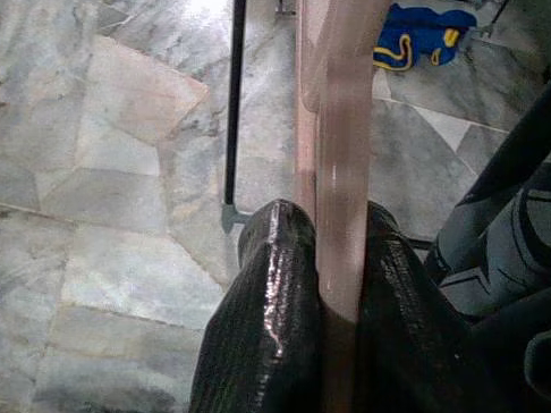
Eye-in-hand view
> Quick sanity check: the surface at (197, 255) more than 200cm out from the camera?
nope
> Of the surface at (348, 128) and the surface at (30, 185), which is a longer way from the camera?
That's the surface at (30, 185).
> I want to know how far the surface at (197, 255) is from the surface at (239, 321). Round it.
That's roughly 78cm.
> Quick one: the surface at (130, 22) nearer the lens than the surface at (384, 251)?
nope
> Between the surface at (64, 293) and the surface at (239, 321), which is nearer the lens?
The surface at (239, 321) is in front.
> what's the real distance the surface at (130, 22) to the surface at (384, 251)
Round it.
The distance is about 119cm.
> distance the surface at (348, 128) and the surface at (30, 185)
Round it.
~95cm
